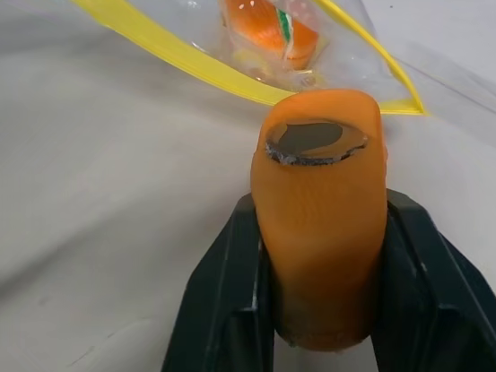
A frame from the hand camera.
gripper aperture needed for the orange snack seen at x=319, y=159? 0.9 inches
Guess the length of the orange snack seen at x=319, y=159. 2.4 inches
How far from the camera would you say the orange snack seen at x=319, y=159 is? 2.5 inches
